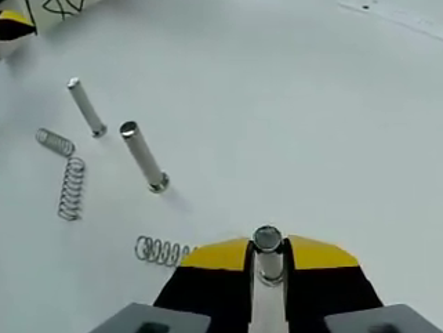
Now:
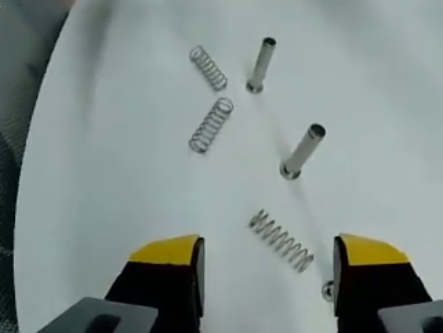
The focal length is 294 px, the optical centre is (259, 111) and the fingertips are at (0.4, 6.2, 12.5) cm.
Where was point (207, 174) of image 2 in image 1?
[88, 233]
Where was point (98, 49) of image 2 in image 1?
out of view
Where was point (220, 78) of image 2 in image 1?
[66, 144]
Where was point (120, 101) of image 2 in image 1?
[5, 216]
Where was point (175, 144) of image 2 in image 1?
[54, 223]
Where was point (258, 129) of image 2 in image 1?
[114, 165]
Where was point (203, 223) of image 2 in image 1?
[104, 276]
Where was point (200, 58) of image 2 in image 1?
[48, 138]
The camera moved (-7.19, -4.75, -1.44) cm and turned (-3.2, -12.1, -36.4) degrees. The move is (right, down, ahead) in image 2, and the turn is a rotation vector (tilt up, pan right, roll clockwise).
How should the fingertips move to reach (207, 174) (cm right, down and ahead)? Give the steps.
Match in image 1: (88, 233)
Lens distortion: too large to triangulate
Depth ≈ 21.2 cm
Right of the camera ≈ -3.8 cm
Down from the camera ≈ 4.7 cm
From the fingertips = (right, down, depth) - fingertips = (-3.8, 4.7, 21.2) - (0.4, 6.2, 12.5) = (-4.2, -1.5, 8.7) cm
Between the fingers? no
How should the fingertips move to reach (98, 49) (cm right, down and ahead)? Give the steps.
Match in image 1: out of view, so can't triangulate
Depth ≈ 26.7 cm
Right of the camera ≈ -16.7 cm
Down from the camera ≈ -6.4 cm
From the fingertips = (right, down, depth) - fingertips = (-16.7, -6.4, 26.7) - (0.4, 6.2, 12.5) = (-17.1, -12.6, 14.2) cm
Between the fingers? no
